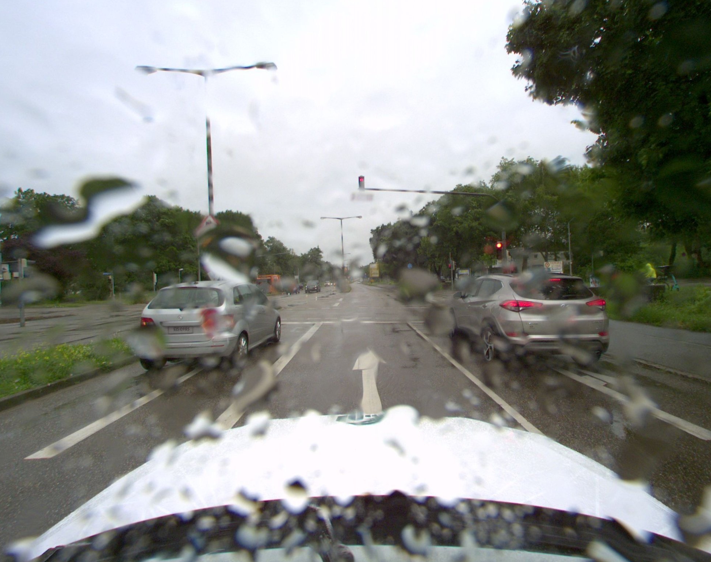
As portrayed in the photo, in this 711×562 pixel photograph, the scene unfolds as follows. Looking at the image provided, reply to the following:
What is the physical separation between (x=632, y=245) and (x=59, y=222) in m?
90.3

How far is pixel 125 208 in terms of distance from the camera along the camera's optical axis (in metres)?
57.9

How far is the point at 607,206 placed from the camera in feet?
33.4

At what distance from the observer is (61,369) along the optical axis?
5.76 metres

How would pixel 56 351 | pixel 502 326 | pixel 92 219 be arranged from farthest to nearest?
pixel 92 219 > pixel 56 351 > pixel 502 326

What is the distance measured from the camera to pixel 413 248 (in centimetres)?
5323

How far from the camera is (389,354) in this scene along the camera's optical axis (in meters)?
7.26

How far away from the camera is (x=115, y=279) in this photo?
4686 cm

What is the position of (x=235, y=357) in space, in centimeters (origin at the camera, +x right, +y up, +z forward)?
(-203, -129, 607)

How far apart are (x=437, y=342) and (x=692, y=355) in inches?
183

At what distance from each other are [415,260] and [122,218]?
47.4 m

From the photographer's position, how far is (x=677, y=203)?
8581 millimetres

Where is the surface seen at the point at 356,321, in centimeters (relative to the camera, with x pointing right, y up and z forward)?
(8, -152, 1355)

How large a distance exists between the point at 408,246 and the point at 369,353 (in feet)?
150

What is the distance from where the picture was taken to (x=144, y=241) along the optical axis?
57.9 m

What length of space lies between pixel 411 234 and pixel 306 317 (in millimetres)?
38064

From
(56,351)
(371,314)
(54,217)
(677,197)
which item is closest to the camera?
(56,351)

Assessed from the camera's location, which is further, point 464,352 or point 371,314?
point 371,314

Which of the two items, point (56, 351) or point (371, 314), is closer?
point (56, 351)

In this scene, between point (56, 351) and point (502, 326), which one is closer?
point (502, 326)

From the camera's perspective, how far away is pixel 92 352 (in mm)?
6698

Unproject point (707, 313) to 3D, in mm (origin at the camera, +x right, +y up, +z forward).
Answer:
(8850, -813, 8765)

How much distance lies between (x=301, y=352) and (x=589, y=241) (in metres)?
44.4
